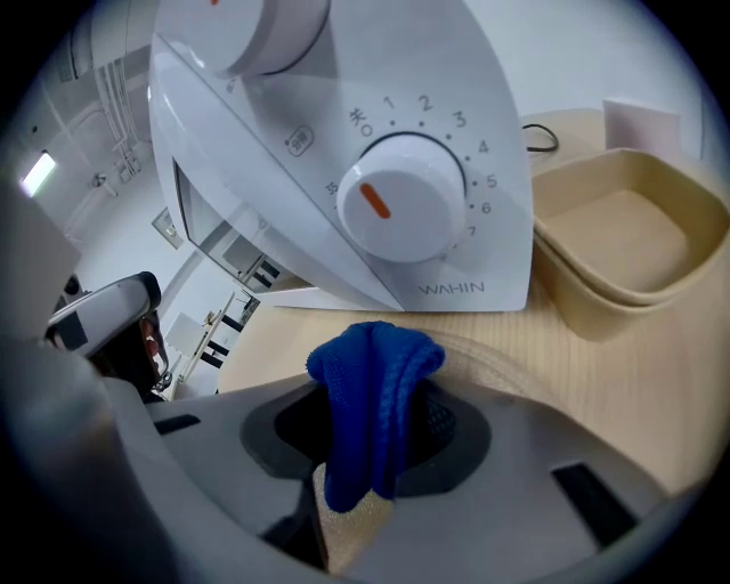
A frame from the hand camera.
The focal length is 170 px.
How far away from the viewer does the spot at (503, 222) sit?
=> 2 inches
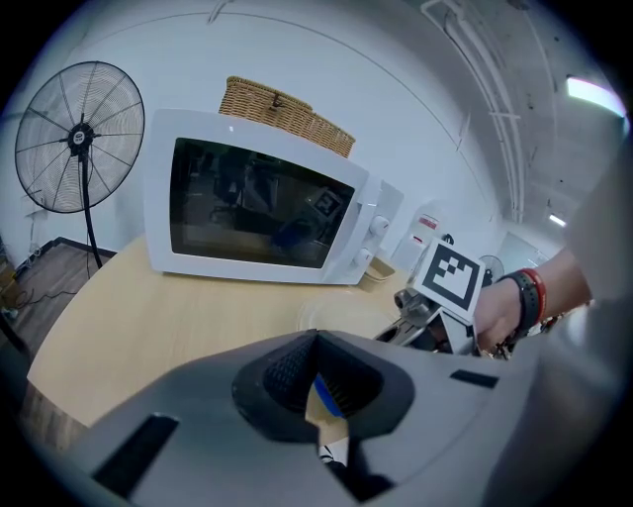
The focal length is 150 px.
How far away from the viewer does the microwave at (257, 204) sit?
=> 8 inches
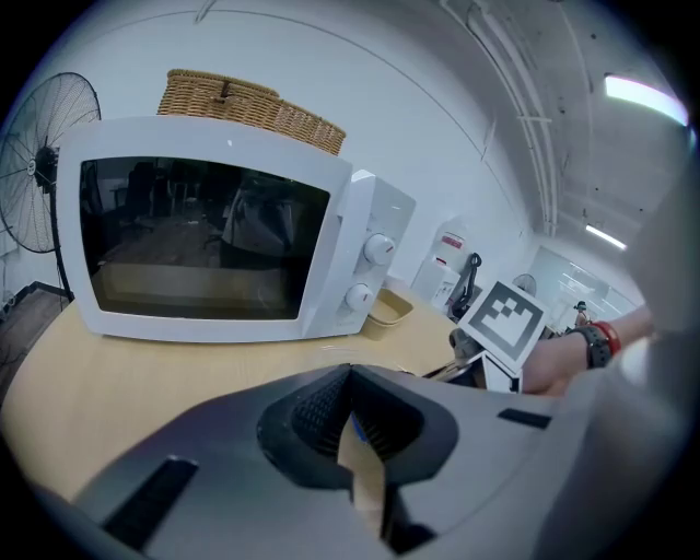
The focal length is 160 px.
How far away from the viewer does the spot at (428, 232) sit?
=> 56 inches
